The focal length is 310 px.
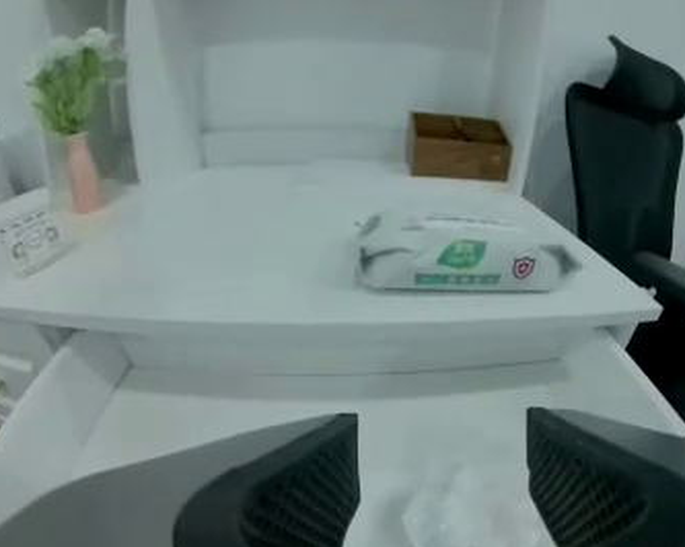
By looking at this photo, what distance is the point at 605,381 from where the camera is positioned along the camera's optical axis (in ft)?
0.72

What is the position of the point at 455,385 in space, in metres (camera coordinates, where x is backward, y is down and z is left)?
(-0.303, 0.121, -0.114)

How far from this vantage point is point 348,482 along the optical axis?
89 millimetres

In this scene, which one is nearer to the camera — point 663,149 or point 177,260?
point 177,260

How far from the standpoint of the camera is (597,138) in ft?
1.62

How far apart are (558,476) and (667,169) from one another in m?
1.00

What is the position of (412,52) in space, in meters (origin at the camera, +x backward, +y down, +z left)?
(-0.595, -0.494, -0.124)

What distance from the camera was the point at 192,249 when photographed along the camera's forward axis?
0.34 m

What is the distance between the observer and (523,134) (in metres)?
0.45

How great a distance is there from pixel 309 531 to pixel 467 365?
28.8cm

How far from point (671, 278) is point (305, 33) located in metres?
0.83

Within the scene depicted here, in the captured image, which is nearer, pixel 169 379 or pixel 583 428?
pixel 583 428

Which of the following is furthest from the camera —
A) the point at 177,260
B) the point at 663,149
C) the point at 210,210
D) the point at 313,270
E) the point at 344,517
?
the point at 663,149

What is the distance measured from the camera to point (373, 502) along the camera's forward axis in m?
0.22

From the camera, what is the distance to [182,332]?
24.2 cm

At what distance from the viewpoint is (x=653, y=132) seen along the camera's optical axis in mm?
496

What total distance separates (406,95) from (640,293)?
63.3 cm

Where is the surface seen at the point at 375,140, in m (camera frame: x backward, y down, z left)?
(-0.693, -0.308, -0.064)

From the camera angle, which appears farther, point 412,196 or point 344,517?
point 412,196

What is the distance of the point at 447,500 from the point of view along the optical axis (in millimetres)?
200

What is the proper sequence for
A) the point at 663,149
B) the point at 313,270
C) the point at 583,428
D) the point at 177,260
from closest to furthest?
the point at 583,428 < the point at 313,270 < the point at 177,260 < the point at 663,149

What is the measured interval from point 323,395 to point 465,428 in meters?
0.14

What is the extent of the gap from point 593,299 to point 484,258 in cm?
11.6
